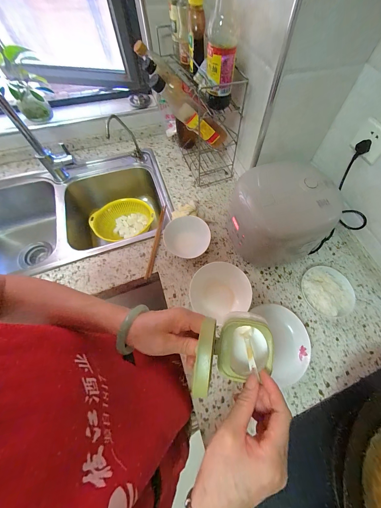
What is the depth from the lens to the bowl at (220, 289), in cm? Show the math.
Edges: (188, 293), (252, 293)
Physical size across the line of sight ≈ 16.7 cm
Apparent size = 252 − 188 = 64 px
Focal length ≈ 210 px
Distance = focal length × physical size ÷ apparent size = 210 × 16.7 ÷ 64 = 54.8 cm
